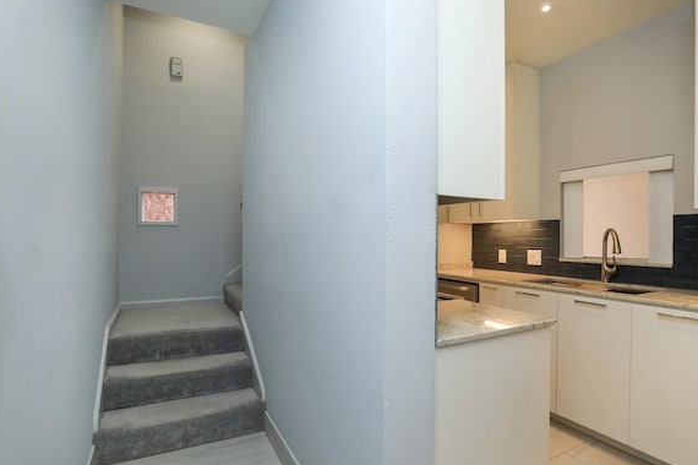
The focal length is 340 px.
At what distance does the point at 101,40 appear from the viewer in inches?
78.5

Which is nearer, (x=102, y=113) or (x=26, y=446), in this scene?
(x=26, y=446)

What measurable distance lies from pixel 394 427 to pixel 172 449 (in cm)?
162

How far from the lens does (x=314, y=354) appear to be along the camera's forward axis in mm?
1525

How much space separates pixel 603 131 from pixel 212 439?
3.50m

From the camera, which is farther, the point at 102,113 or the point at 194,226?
the point at 194,226

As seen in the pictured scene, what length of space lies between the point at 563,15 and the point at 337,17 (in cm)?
185

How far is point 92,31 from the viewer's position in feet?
5.77

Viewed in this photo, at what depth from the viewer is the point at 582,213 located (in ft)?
9.44

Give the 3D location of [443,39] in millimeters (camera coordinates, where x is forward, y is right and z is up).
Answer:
(1213, 331, 678)

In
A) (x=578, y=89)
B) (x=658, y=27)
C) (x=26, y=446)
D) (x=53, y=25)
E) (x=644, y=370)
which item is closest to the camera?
(x=26, y=446)

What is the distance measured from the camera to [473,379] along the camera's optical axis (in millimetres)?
1236

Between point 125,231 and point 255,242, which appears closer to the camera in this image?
point 255,242

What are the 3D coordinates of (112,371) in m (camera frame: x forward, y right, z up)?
(2.17, -1.58, -0.93)

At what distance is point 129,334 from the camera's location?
2.35 metres

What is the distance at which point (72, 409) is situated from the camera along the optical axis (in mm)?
1393

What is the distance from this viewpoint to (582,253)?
2.89m

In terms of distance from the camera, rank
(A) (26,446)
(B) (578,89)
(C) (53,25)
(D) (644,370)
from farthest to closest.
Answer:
(B) (578,89), (D) (644,370), (C) (53,25), (A) (26,446)

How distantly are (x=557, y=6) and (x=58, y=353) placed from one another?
3.23m

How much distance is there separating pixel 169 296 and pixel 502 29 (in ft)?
11.7

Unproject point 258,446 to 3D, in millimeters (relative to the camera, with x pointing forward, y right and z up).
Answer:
(2010, -553, -1306)

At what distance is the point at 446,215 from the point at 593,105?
4.63 ft

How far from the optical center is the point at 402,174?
1.10 metres
